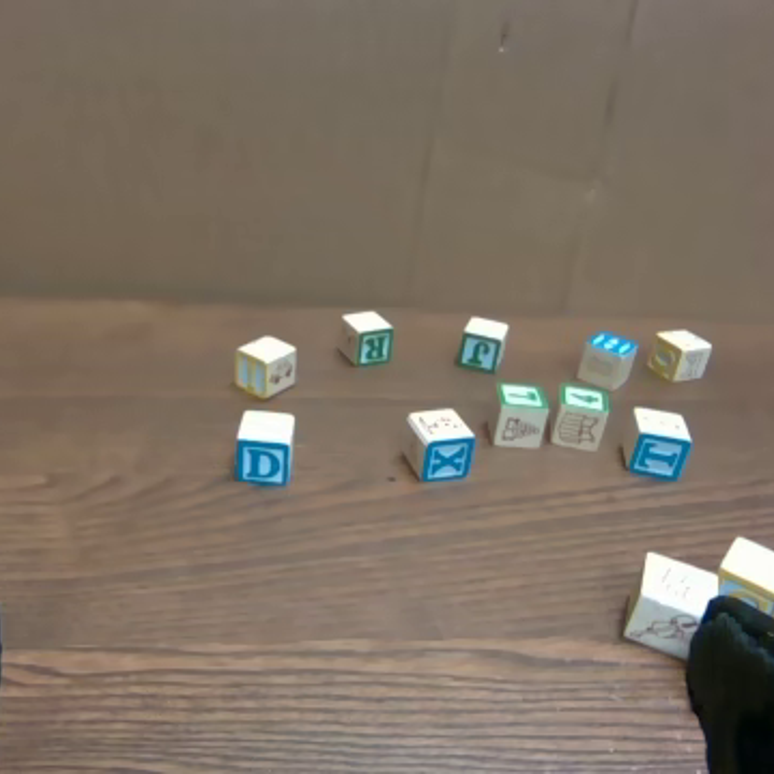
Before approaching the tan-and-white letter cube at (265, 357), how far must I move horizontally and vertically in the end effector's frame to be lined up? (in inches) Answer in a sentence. The alignment correction needed for the tan-and-white letter cube at (265, 357) in the gripper frame is 1.4 inches left and 4.5 inches down.
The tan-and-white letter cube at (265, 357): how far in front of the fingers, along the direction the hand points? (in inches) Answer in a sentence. Depth-wise, along the approach, the tan-and-white letter cube at (265, 357) lies in front of the fingers by 14.0 inches.
